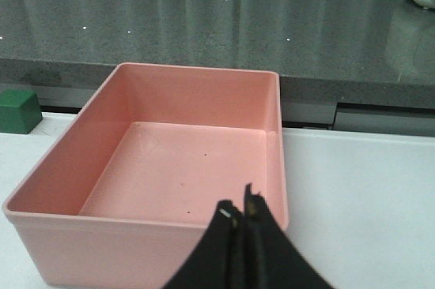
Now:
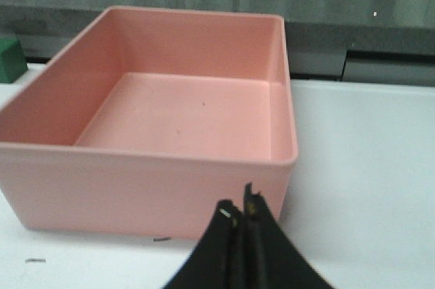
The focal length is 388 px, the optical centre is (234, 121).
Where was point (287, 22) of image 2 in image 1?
[282, 77]
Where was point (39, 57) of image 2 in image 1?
[52, 105]
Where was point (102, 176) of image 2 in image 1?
[116, 242]
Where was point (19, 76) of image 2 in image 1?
[35, 126]
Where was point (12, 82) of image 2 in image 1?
[29, 132]
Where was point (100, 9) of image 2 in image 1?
[111, 64]
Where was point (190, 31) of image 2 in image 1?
[193, 86]
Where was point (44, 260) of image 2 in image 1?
out of view
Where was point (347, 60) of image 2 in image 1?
[338, 110]
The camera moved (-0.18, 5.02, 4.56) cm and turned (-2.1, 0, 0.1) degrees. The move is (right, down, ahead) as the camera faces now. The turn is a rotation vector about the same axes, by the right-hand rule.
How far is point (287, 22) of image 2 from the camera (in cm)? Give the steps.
In image 1: (282, 77)
Lens distortion: small
With the camera's turn undone = (282, 77) rotated by (2.1, 0, -0.1) degrees = (282, 62)
Shift in y = 62 − 22 = 40 px
Pixels from centre = 62 − 121 = -59 px
Depth = (focal length × move down − pixels from centre × move ahead) ÷ shift = (388 × 5.02 − (-59) × 4.56) ÷ 40 = (1947.76 − (-269.04)) ÷ 40 = 2216.8 ÷ 40 = 55.4 cm
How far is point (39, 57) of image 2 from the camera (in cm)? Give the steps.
In image 1: (52, 105)
Lens distortion: small
With the camera's turn undone = (52, 105) rotated by (2.1, 0, -0.1) degrees = (52, 91)
Shift in y = 91 − 57 = 34 px
Pixels from centre = 91 − 121 = -30 px
Depth = (focal length × move down − pixels from centre × move ahead) ÷ shift = (388 × 5.02 − (-30) × 4.56) ÷ 34 = (1947.76 − (-136.8)) ÷ 34 = 2084.56 ÷ 34 = 61.3 cm
